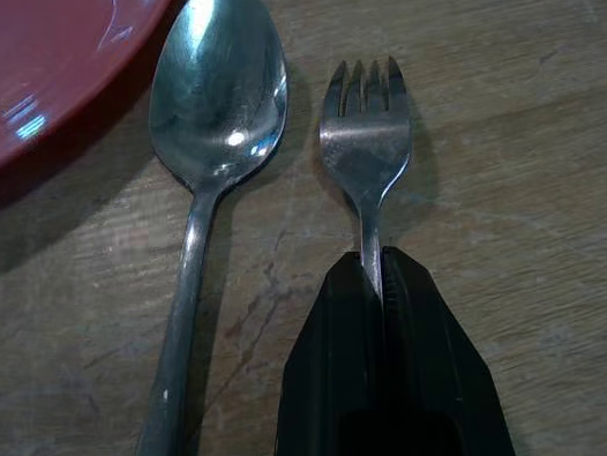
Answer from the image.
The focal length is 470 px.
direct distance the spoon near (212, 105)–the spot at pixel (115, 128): 3.5 centimetres
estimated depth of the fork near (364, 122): 11.2 centimetres
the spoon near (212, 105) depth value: 11.5 centimetres
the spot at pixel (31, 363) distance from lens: 10.3 centimetres
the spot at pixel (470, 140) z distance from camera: 12.2 centimetres
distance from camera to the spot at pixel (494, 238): 10.8 centimetres
